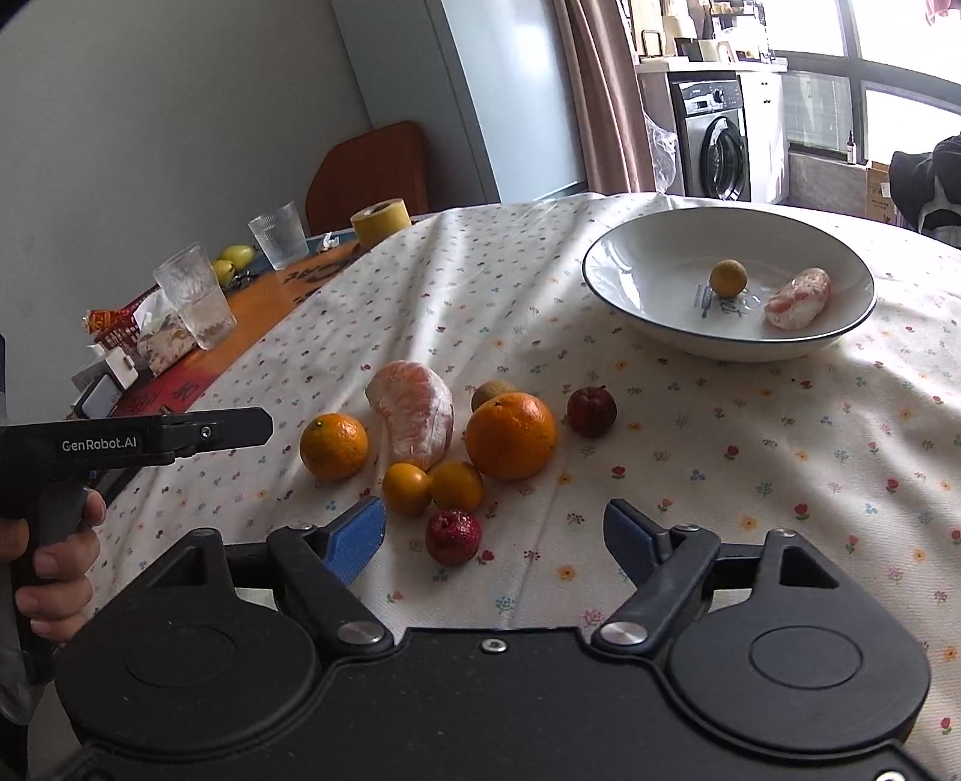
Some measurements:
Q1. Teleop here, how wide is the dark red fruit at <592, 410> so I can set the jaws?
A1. about 2.5 cm

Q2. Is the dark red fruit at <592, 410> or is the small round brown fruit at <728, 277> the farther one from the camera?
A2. the small round brown fruit

